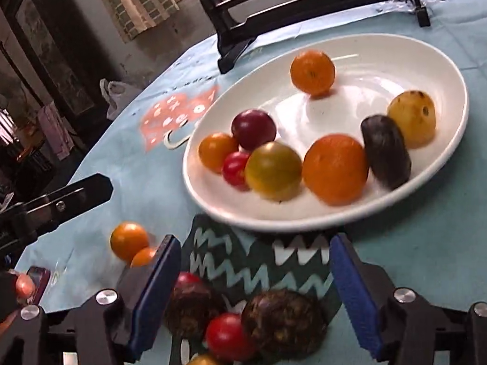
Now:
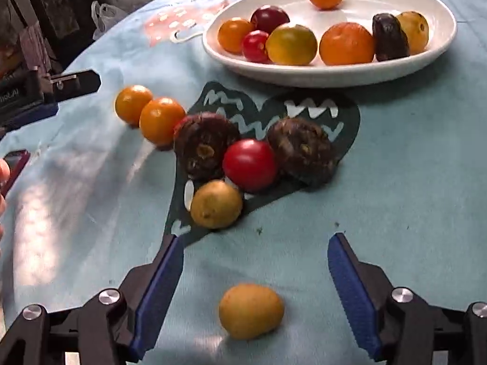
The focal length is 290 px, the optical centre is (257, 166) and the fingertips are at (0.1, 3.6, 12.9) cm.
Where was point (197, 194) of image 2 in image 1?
out of view
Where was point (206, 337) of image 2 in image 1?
out of view
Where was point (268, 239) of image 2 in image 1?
out of view
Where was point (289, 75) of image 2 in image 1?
[269, 225]
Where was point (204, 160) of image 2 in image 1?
[190, 330]
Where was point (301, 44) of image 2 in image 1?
[282, 172]
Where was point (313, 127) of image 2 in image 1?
[290, 305]
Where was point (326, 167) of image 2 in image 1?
[307, 345]
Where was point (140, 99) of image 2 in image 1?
[132, 240]
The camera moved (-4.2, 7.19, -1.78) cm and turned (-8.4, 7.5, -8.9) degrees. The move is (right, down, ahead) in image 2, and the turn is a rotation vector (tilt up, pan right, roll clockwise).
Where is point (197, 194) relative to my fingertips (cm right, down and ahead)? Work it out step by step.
Same point in image 1: out of view, so can't triangulate
Depth by eye ≈ 15.4 cm
Right of the camera = (x - centre x) · depth / focal length = (197 - 257) · 15.4 / 290 = -3.2 cm
Down from the camera = (y - centre y) · depth / focal length = (194 - 166) · 15.4 / 290 = 1.5 cm
Offset = (right, down, depth) - fingertips = (-3.2, 1.5, 15.4) - (0.1, 3.6, 12.9) = (-3.3, -2.1, 2.5) cm
If I closed now, would that point be between the fingertips? no
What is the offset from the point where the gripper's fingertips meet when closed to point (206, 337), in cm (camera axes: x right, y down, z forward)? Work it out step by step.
Same point in image 1: out of view, so can't triangulate
Depth by eye ≈ 12.0 cm
Right of the camera ≈ -2.4 cm
Down from the camera ≈ 8.2 cm
Offset = (right, down, depth) - fingertips = (-2.4, 8.2, 12.0) - (0.1, 3.6, 12.9) = (-2.5, 4.6, -0.9) cm
If I closed now, would that point be between the fingertips? no
